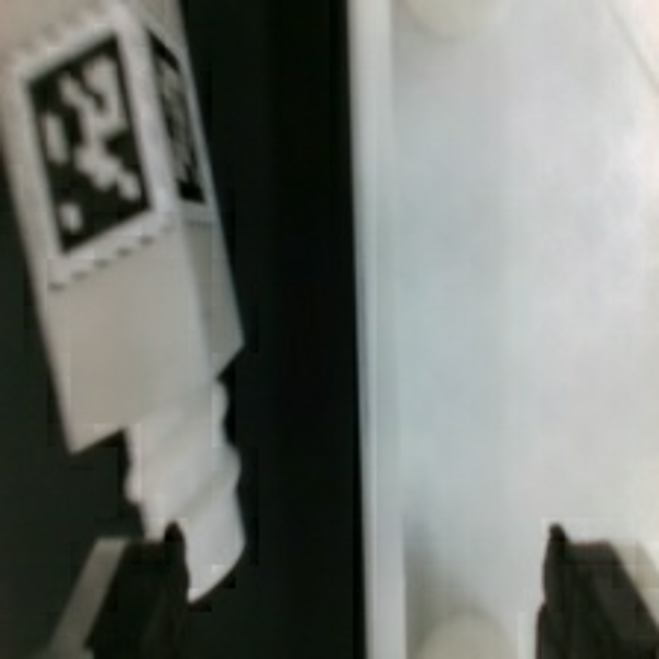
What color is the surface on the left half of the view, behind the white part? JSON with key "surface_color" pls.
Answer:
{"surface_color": "black"}
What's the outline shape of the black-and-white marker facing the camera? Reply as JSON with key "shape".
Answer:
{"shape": "square"}
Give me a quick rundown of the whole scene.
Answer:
A white part with a blocky upper section and a ridged, screw-like end sits at the left against a dark background, with black-and-white tags on its faces. The right side is a pale, whitish surface with a raised-looking light edge along it and rounded pale spots near the top and bottom. Dark gripper fingertips poke in at the bottom corners, and the image is fairly blurry.
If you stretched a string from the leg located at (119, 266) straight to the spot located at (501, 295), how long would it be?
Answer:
~8.9 cm
